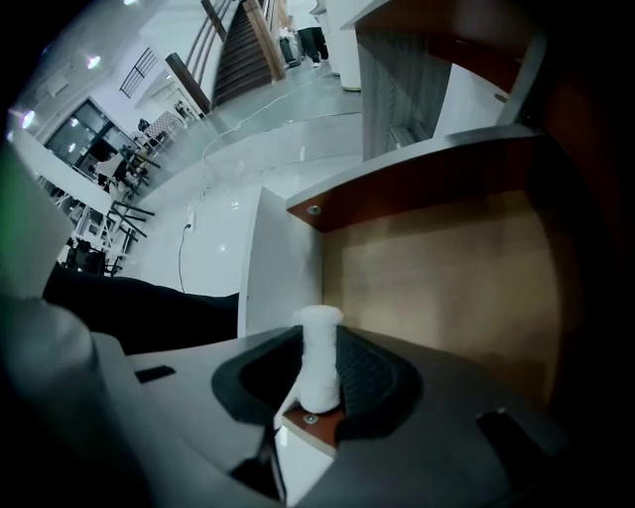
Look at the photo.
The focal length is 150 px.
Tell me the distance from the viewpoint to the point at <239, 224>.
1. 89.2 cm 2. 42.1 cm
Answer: 1. 89.2 cm
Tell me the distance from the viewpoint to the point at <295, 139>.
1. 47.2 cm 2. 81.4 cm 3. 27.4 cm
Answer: 2. 81.4 cm
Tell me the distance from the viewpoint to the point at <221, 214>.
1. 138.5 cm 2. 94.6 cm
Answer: 2. 94.6 cm
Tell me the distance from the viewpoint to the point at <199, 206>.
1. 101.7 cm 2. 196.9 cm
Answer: 1. 101.7 cm
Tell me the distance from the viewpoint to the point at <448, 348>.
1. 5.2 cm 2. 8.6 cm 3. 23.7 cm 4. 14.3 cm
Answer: 2. 8.6 cm
